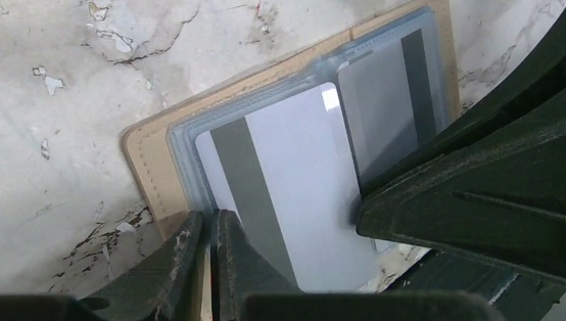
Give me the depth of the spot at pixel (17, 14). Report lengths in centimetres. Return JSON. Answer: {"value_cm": 11}
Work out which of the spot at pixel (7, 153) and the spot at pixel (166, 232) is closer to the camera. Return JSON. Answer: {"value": "spot at pixel (7, 153)"}
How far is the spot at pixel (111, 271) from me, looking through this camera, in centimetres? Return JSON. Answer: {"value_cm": 14}
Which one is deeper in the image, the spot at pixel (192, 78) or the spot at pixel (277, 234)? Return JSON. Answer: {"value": "spot at pixel (277, 234)"}
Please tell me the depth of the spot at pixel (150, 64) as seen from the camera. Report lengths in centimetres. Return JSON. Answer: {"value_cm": 13}
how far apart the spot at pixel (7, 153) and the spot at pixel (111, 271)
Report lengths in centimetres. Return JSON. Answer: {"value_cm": 5}
